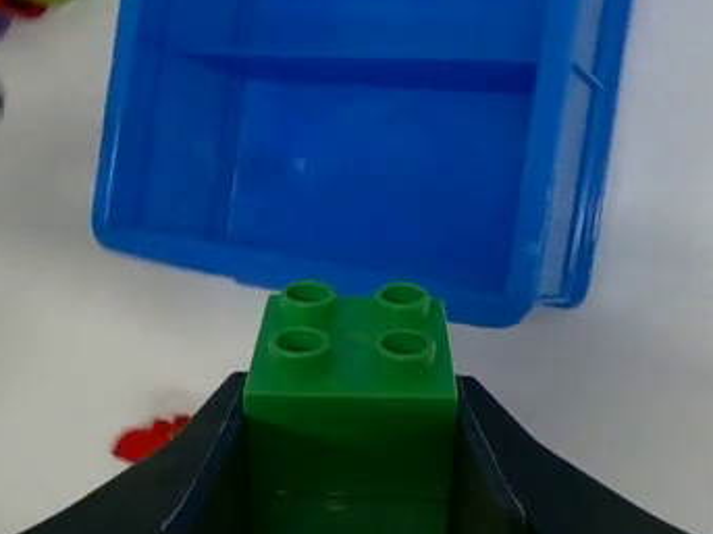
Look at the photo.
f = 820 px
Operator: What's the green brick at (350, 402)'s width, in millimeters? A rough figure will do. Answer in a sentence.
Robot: The width of the green brick at (350, 402) is 31 mm.
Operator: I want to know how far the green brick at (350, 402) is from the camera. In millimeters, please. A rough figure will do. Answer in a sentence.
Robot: From where the picture was taken, the green brick at (350, 402) is about 119 mm away.
